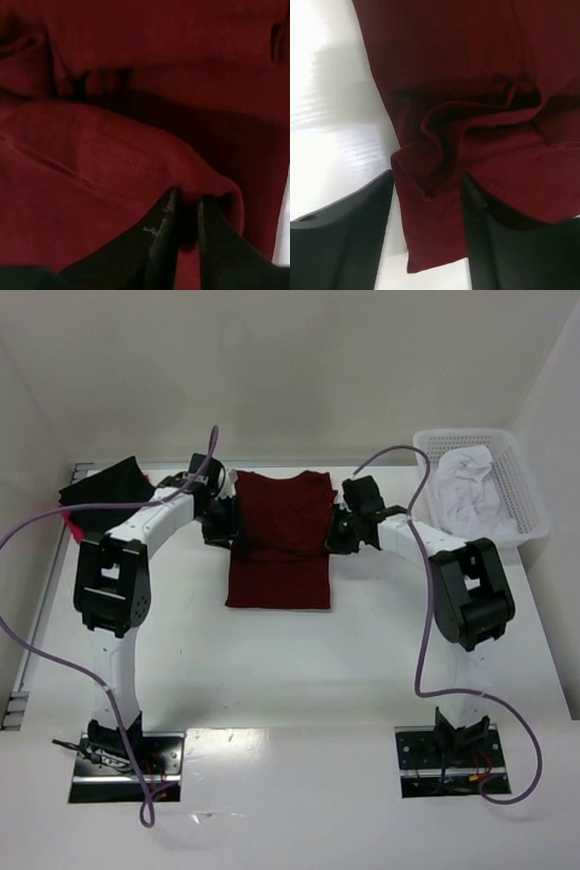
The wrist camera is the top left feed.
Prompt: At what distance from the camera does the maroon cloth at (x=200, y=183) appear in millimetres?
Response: 146

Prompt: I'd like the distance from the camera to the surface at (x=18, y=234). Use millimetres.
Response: 261

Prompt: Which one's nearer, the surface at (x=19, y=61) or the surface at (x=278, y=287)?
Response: surface at (x=278, y=287)

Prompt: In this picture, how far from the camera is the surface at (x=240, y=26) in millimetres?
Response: 150

